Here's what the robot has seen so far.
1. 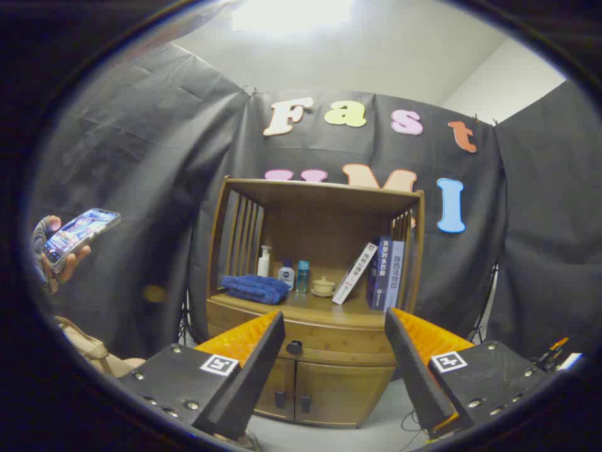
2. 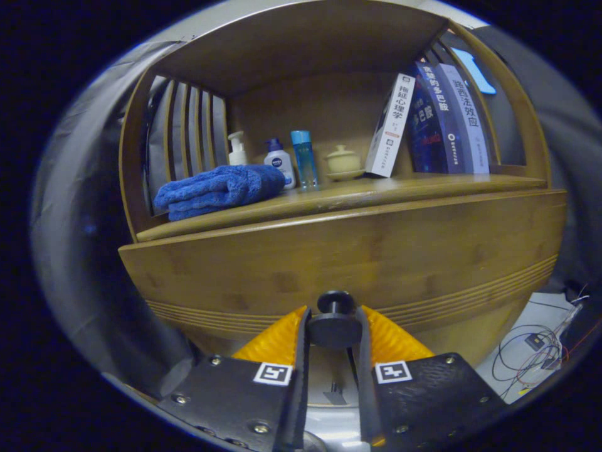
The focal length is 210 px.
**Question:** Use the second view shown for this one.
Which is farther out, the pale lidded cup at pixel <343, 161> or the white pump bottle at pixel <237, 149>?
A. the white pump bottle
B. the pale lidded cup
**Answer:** A. the white pump bottle

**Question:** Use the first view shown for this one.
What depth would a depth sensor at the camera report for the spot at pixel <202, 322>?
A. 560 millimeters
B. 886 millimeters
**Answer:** B. 886 millimeters

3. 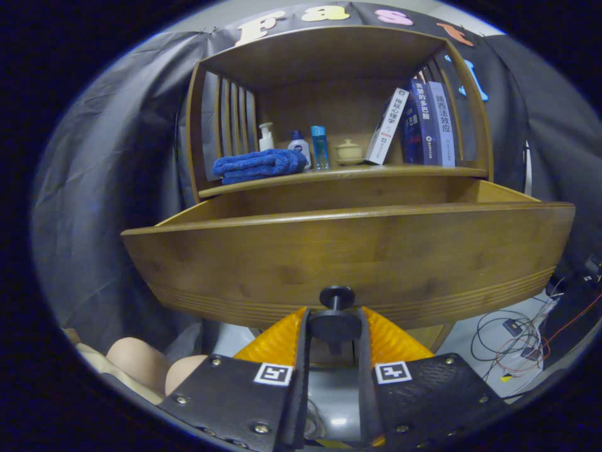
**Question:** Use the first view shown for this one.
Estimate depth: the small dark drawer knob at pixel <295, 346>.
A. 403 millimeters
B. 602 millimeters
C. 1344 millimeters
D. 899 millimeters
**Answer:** A. 403 millimeters

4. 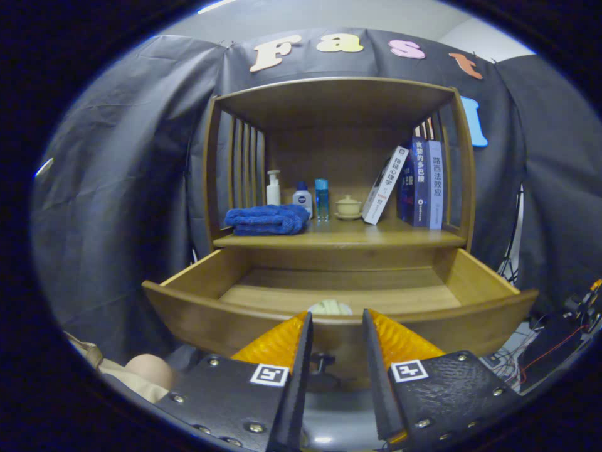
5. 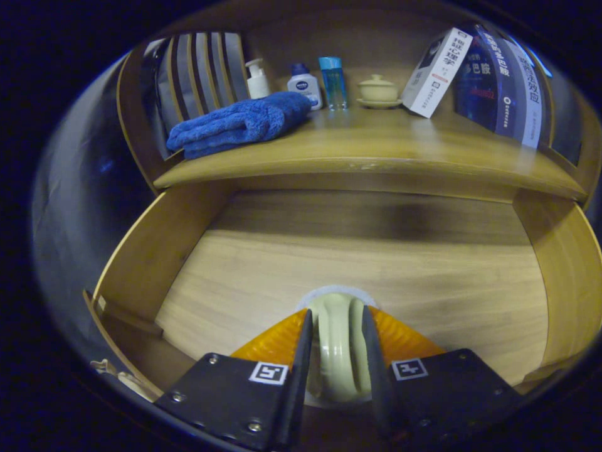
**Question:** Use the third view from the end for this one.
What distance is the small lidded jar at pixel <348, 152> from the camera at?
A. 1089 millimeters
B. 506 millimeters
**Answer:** B. 506 millimeters

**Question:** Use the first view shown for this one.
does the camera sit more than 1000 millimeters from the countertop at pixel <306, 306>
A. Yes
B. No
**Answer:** B. No

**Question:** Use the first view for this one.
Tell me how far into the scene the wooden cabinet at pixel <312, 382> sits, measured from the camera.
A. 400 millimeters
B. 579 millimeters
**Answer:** A. 400 millimeters

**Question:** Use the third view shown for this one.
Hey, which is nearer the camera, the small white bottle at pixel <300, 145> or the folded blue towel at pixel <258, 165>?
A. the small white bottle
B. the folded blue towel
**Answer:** B. the folded blue towel

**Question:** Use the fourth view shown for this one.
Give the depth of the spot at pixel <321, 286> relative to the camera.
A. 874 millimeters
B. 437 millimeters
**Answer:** B. 437 millimeters

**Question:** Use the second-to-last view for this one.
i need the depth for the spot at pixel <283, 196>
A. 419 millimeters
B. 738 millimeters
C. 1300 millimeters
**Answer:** B. 738 millimeters

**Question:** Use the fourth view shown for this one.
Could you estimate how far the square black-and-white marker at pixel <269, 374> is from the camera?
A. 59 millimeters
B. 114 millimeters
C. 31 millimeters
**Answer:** A. 59 millimeters

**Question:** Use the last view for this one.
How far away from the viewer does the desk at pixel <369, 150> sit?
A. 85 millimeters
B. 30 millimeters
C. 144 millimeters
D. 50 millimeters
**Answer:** C. 144 millimeters

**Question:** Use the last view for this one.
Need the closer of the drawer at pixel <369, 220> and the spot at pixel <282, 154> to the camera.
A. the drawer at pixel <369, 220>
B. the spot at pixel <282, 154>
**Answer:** B. the spot at pixel <282, 154>

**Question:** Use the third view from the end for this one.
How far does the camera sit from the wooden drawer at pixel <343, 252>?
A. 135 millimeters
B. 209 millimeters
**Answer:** A. 135 millimeters

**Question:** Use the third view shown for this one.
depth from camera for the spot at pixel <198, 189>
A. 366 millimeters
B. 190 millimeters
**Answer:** A. 366 millimeters

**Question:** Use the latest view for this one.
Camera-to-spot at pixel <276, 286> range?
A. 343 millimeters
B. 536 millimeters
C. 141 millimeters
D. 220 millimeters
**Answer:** D. 220 millimeters

